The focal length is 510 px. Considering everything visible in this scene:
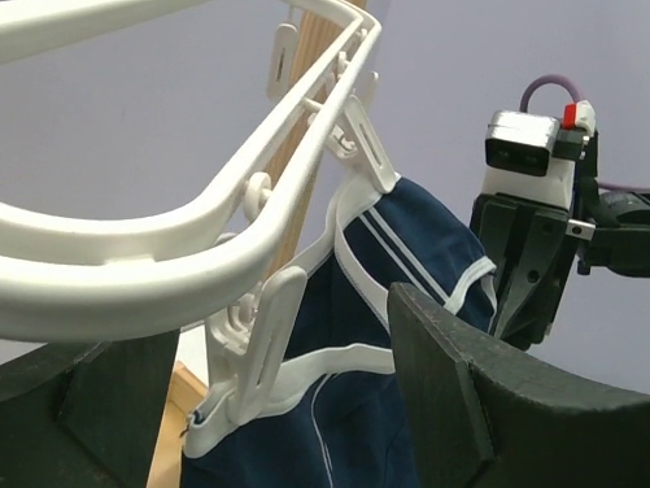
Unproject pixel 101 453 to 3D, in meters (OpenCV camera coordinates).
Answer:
(-0.041, 0.038, 0.091)

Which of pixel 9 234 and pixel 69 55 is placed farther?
pixel 69 55

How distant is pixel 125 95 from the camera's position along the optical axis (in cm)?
59.5

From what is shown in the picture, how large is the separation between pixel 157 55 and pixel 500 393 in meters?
0.635

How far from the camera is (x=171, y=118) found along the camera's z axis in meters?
0.662

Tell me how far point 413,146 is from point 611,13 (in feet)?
1.215

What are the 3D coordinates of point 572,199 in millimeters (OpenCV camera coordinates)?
(180, -33, 374)

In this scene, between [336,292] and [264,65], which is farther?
[264,65]

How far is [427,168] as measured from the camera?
38.06 inches

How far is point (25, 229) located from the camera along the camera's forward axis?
0.069 m

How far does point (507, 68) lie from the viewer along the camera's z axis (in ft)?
2.788

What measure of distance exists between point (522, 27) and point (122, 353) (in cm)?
89.0

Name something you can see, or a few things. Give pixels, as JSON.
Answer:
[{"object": "white clip", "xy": [261, 345]}]

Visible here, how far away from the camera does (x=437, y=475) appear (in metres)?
0.100

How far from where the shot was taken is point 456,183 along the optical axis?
940mm

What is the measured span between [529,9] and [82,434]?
2.998ft

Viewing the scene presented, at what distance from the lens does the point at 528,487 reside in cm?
6.3

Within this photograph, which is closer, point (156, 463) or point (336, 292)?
point (336, 292)
